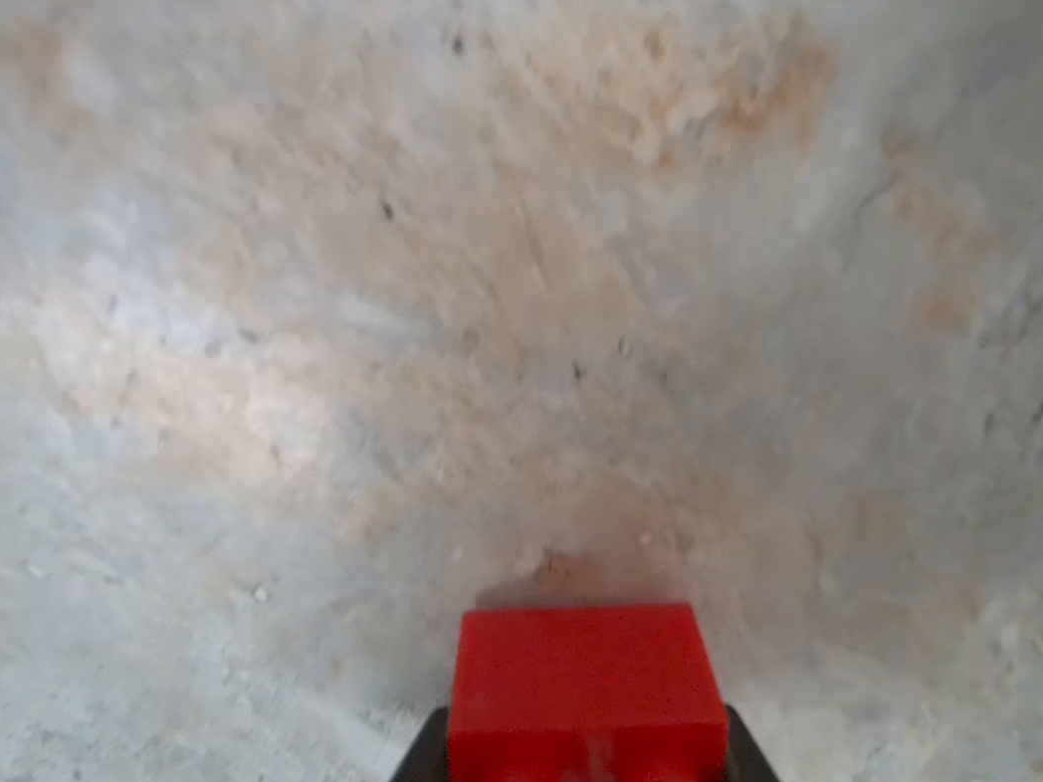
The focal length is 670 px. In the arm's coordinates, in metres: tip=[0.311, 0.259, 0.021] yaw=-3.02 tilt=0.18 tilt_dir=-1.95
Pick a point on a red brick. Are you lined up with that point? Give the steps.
Red brick: at (584, 744)
Where the gripper would land: (578, 735)
Gap right in the image ≈ -0.001 m
Gap up in the image ≈ 0.014 m
Image right, in the arm's axes = (cos(yaw), sin(yaw)) = (cos(-3.02), sin(-3.02)) = (-0.993, -0.121)
Image up, in the arm's axes = (-sin(yaw), cos(yaw)) = (0.121, -0.993)
Move = gap right · image right + gap up · image up = -0.001 · (-0.993, -0.121) + 0.014 · (0.121, -0.993) = (0.003, -0.014) m
Goal = tip + move = (0.311, 0.259) + (0.003, -0.014) = (0.314, 0.245) m
Distance to move = √(0.003² + (-0.014)²) = 0.014 m
Lined up (within 0.02 m)? 0.014 < 0.02, so yes
